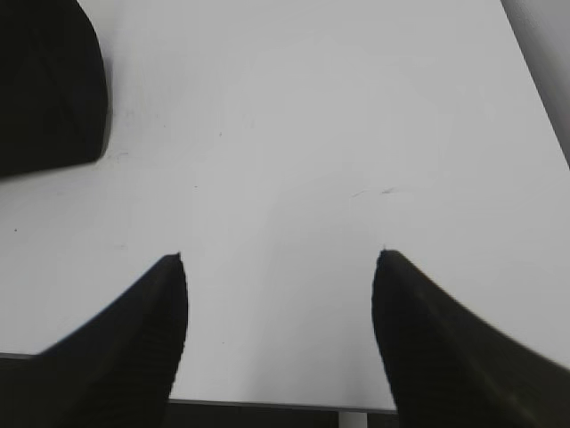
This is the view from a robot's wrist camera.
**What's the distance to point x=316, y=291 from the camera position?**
33.9 cm

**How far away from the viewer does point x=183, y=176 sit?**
39.5 cm

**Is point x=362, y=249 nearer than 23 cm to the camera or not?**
no

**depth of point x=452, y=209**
38.0 cm

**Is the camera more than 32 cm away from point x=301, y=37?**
yes

